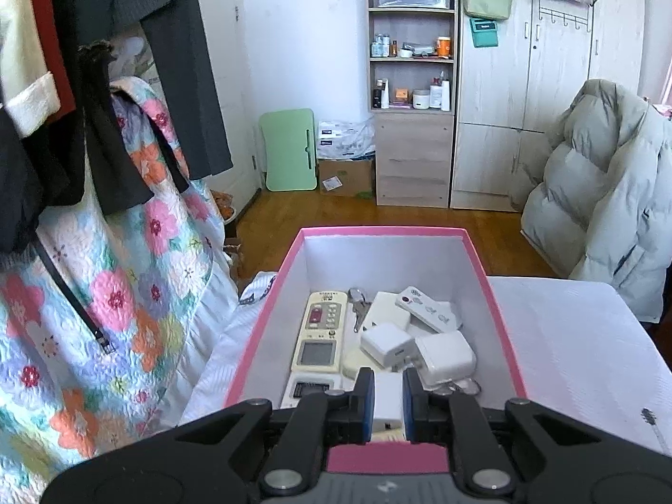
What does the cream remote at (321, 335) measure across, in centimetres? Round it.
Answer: 5
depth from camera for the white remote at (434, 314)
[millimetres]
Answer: 432
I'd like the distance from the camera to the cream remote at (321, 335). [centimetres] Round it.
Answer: 40
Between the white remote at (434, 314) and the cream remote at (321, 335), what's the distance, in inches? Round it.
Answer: 5
